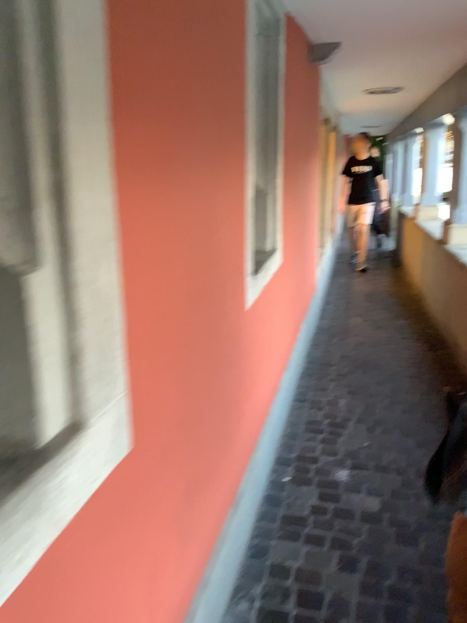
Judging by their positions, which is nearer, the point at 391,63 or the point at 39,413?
the point at 39,413

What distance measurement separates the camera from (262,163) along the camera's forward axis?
94.1 inches

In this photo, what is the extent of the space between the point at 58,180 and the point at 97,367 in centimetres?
29

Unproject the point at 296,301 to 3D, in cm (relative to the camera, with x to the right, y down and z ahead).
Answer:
(44, -2, 353)

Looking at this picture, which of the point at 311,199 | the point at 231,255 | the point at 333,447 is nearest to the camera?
the point at 231,255

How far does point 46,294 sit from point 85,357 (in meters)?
0.12

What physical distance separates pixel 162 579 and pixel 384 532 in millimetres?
1130

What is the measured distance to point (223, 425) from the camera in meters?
1.63

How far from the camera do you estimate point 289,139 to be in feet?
10.8

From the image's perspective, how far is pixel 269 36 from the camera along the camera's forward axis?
2.27 meters

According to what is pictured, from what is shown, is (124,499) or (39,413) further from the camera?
(124,499)

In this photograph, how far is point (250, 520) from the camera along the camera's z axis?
202cm

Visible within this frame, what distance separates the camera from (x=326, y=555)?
188cm

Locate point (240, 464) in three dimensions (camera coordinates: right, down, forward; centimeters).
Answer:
(3, 59, 190)

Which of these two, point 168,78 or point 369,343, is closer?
point 168,78

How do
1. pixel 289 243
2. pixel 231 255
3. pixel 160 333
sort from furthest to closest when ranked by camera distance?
pixel 289 243 > pixel 231 255 > pixel 160 333

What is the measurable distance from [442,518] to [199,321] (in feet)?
4.57

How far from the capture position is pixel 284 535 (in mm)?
1989

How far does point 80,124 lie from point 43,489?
51cm

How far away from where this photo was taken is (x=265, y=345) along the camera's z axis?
2.30 m

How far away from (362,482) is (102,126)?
6.62 feet

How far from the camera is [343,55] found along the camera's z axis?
353 centimetres

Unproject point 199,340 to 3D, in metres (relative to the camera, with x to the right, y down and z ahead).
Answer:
(-0.08, 0.09, 1.31)
